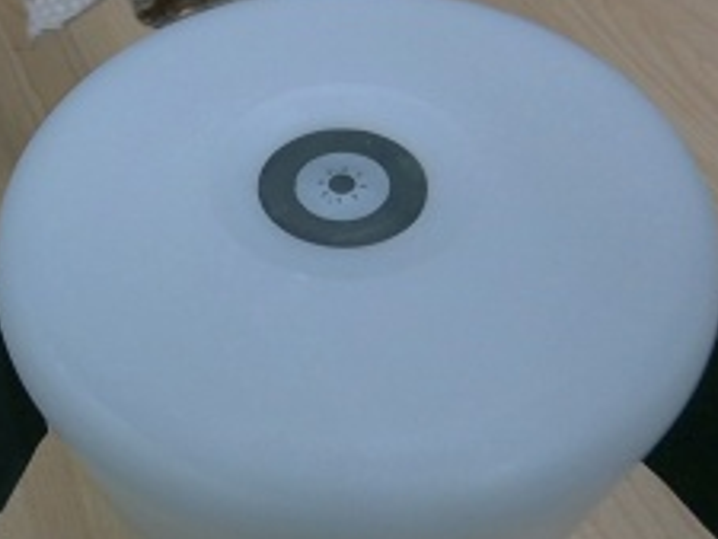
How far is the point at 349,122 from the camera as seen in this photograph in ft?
0.245

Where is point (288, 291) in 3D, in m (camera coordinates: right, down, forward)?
(-0.006, 0.002, 0.062)

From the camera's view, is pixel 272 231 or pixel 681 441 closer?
pixel 272 231

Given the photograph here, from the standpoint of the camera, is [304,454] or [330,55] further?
[330,55]

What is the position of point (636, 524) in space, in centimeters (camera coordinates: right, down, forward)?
(6.7, 6.2, 17.8)

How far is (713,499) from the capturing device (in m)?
0.083

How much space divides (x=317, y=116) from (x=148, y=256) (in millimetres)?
24

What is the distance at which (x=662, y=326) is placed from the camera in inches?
2.48

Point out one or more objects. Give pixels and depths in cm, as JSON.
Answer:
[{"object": "cylinder", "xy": [352, 314], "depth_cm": 6.1}]

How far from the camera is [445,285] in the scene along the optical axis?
6.3 centimetres

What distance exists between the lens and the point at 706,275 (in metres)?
0.068

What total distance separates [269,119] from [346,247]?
0.062ft

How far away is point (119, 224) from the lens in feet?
0.214

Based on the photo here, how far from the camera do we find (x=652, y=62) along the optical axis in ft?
0.955

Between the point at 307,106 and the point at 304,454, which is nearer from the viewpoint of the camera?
the point at 304,454

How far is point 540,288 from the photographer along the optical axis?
0.064 meters
